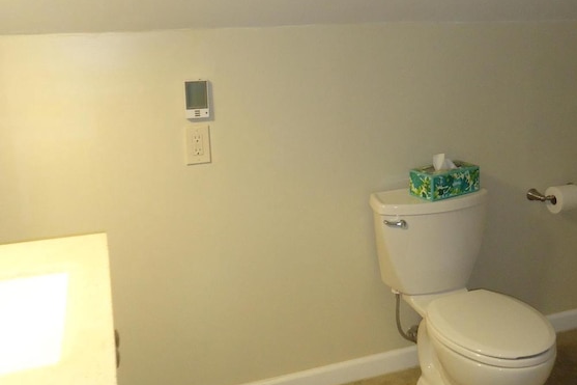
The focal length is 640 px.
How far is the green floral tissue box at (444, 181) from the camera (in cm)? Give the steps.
Edge pixels: (408, 186), (480, 176)
True size ≈ 25.9 cm
Apparent size = sqrt((480 - 408)^2 + (186 - 176)^2) = 73 px
Distance from the camera = focal length * true size / apparent size = 640 * 25.9 / 73 = 227.1 cm
